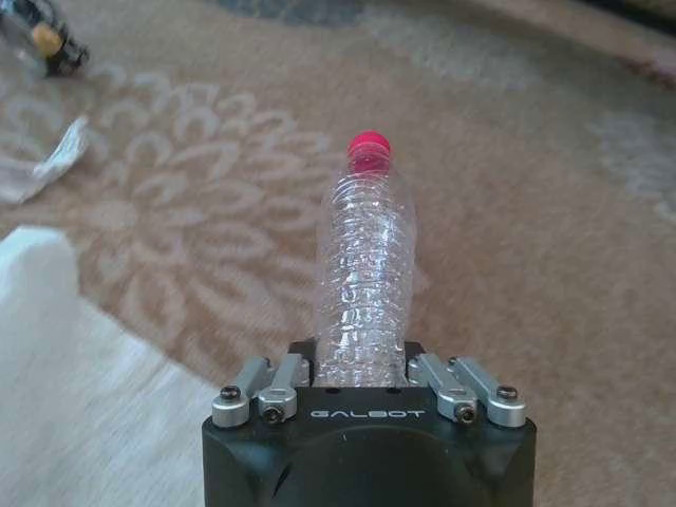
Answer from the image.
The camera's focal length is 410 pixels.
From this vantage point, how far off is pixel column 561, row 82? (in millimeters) 726 mm.
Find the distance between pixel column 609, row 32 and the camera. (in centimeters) Close to 115.0 cm.
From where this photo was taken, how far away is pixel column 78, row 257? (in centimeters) Roughly 25.6 cm.
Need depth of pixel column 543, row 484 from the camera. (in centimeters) 22.5 cm from the camera.
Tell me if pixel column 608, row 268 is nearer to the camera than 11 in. no
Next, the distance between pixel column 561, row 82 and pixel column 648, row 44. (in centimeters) The distance is about 68.9 cm.
